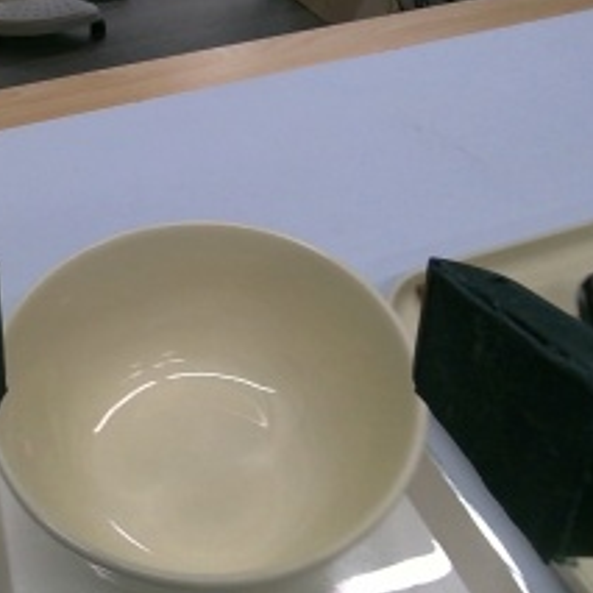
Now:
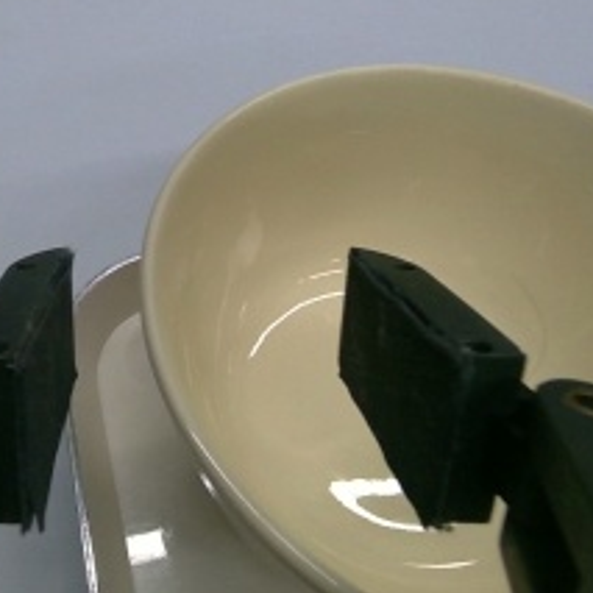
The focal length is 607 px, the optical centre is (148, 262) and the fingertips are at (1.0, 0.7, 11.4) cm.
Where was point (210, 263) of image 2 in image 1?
[50, 367]
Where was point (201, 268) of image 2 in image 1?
[43, 371]
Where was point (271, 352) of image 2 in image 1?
[114, 425]
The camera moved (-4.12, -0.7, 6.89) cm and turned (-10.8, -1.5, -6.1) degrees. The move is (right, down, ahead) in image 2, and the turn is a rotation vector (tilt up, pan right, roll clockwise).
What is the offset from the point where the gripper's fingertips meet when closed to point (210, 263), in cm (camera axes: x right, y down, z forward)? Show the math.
Match in image 1: (50, 367)
Lens distortion: small
Corrected for the turn = (50, 367) rotated by (10.8, 1.5, 6.1) degrees = (63, 242)
Disparity in x = 63 - 210 = -147 px
Pixels from centre = 63 - 148 = -85 px
Depth = (focal length * move right - pixels from centre * move ahead) / disparity = (607 * (-4.12) - (-85) * 6.89) / (-147) = (-2500.84 - (-585.65)) / (-147) = -1915.19 / (-147) = 13.0 cm
Right of the camera = (x - centre x) * depth / focal length = (210 - 148) * 13.0 / 607 = 1.3 cm
Down from the camera = (y - centre y) * depth / focal length = (263 - 262) * 13.0 / 607 = 0.0 cm
Offset = (right, down, depth) - fingertips = (1.3, 0.0, 13.0) - (1.0, 0.7, 11.4) = (0.3, -0.7, 1.6) cm
Between the fingers? no
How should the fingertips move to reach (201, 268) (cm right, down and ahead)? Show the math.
Match in image 1: (43, 371)
Lens distortion: small
Corrected for the turn = (43, 371) rotated by (10.8, 1.5, 6.1) degrees = (56, 245)
Disparity in x = 56 - 201 = -145 px
Pixels from centre = 56 - 148 = -92 px
Depth = (focal length * move right - pixels from centre * move ahead) / disparity = (607 * (-4.12) - (-92) * 6.89) / (-145) = (-2500.84 - (-633.88)) / (-145) = -1866.96 / (-145) = 12.9 cm
Right of the camera = (x - centre x) * depth / focal length = (201 - 148) * 12.9 / 607 = 1.1 cm
Down from the camera = (y - centre y) * depth / focal length = (268 - 262) * 12.9 / 607 = 0.1 cm
Offset = (right, down, depth) - fingertips = (1.1, 0.1, 12.9) - (1.0, 0.7, 11.4) = (0.1, -0.6, 1.5) cm
Between the fingers? no
